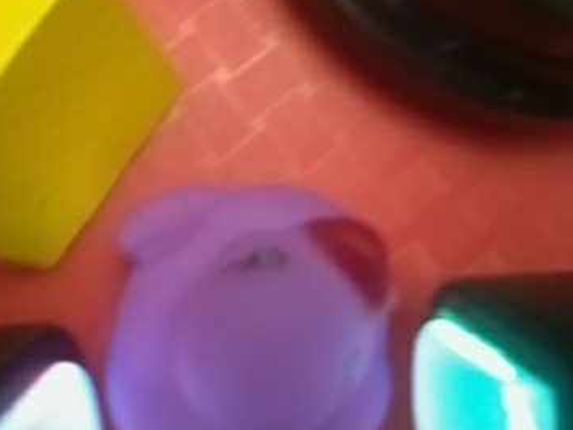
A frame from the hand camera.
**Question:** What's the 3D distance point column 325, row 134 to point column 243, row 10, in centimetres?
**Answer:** Roughly 2.2 centimetres.

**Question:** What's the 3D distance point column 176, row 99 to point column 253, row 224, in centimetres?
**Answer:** Roughly 2.4 centimetres.

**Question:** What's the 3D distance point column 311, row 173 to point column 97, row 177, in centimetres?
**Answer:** Roughly 3.0 centimetres.

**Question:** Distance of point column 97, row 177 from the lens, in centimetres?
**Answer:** Roughly 6.8 centimetres.

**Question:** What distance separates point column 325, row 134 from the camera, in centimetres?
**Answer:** Roughly 7.8 centimetres.

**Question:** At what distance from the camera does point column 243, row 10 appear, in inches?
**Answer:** Roughly 3.0 inches.

